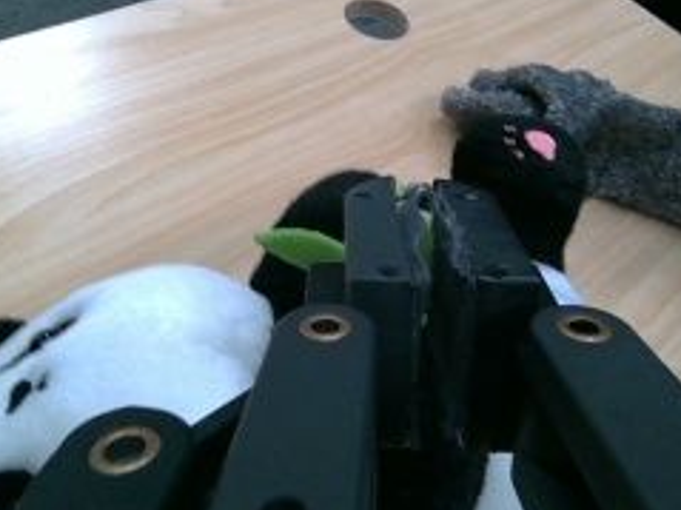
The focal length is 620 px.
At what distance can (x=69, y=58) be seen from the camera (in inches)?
14.38

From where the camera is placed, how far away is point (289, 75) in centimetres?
39.5

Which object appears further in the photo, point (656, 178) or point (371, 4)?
point (371, 4)

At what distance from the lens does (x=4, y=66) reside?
35.1 centimetres

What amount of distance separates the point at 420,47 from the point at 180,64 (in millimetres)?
172

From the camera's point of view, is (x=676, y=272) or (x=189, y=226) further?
(x=676, y=272)

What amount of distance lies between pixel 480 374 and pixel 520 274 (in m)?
0.015

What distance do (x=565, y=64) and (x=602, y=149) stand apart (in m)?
0.129

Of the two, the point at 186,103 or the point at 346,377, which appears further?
the point at 186,103

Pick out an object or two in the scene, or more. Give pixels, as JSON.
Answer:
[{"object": "little green leaf", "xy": [303, 249]}]

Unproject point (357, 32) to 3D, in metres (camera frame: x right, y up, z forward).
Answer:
(0.012, 0.160, 0.436)

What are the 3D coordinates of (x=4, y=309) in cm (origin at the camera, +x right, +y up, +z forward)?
(-14.6, -2.3, 27.3)

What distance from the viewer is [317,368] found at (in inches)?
2.61

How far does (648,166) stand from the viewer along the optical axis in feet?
1.201

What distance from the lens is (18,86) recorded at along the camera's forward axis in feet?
1.129

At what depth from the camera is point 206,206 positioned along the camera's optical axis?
32.5cm

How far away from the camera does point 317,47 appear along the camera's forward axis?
418mm

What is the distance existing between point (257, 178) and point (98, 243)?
9.1 centimetres
